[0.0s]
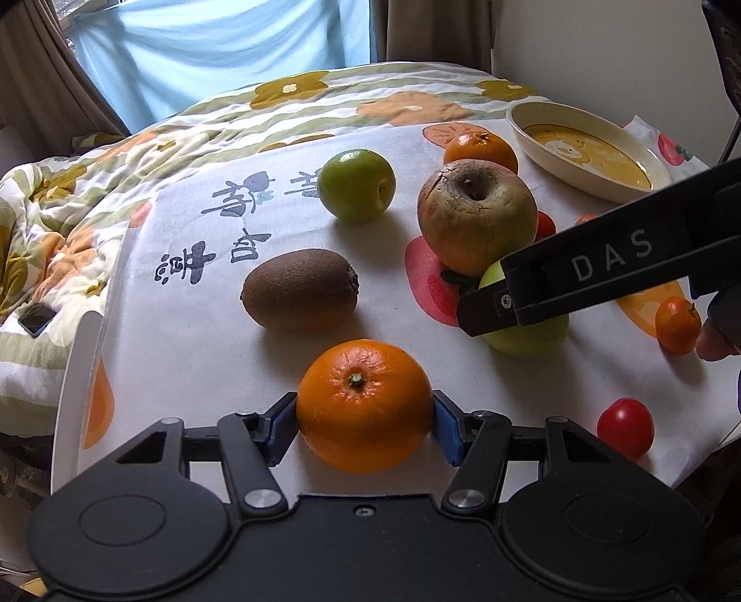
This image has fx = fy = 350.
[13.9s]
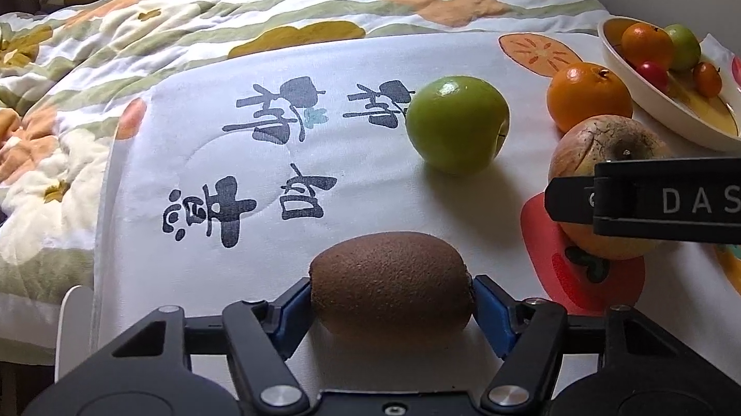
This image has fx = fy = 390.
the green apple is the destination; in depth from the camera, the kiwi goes farther
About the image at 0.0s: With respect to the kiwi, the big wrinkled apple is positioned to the right in the frame.
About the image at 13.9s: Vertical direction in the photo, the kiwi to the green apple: up.
